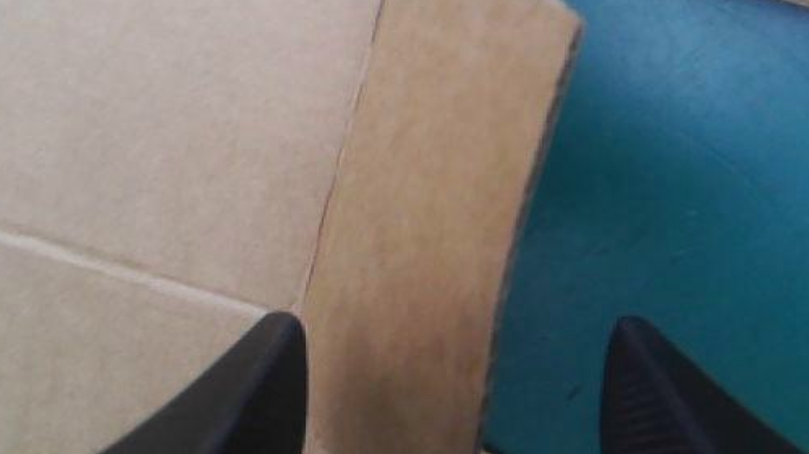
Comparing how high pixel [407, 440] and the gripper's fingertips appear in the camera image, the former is lower.
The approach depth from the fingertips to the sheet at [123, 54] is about 7.4 centimetres.
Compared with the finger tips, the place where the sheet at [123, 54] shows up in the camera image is higher.
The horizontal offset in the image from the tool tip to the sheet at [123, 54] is 7.4 centimetres to the left.
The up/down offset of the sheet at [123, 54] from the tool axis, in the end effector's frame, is 3.2 centimetres up.
